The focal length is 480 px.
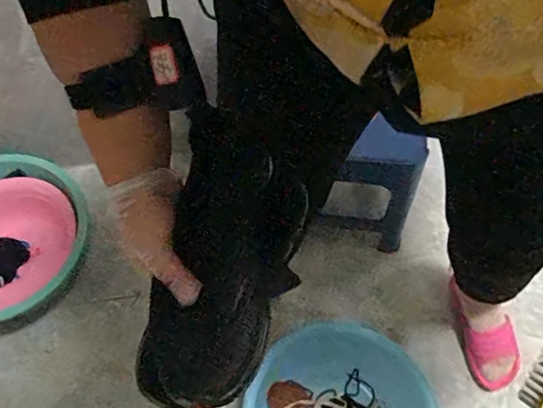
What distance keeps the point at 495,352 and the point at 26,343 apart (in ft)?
3.350

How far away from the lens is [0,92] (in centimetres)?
96.5

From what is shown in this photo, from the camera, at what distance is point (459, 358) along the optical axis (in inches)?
43.38

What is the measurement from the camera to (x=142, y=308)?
3.548 feet

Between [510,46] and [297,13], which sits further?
[297,13]

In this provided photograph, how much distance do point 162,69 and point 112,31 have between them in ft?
0.160

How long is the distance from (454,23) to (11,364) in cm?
108.0

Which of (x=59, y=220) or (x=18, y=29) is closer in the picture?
(x=18, y=29)

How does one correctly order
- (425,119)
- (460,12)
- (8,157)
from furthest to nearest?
(8,157), (425,119), (460,12)

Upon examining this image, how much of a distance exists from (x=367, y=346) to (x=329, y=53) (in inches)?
34.11

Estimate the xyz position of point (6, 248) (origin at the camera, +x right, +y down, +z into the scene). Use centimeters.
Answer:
(-63.2, 10.7, 111.1)

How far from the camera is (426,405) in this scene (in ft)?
3.353

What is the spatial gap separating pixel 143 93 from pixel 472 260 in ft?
1.783

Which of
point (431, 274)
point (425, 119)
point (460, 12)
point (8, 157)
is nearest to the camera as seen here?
point (460, 12)

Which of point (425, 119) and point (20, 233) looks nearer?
point (425, 119)

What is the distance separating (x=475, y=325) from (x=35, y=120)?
41.04 inches

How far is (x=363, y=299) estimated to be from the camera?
116.5cm

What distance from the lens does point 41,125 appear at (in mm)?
1079

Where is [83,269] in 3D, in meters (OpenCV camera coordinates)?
(-0.437, 0.154, 1.095)

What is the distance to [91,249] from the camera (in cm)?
110.4

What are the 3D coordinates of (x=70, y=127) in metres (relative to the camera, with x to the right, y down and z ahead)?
(-0.475, -0.179, 1.117)

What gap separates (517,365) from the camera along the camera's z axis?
1.039m

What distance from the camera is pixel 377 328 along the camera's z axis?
3.726 ft
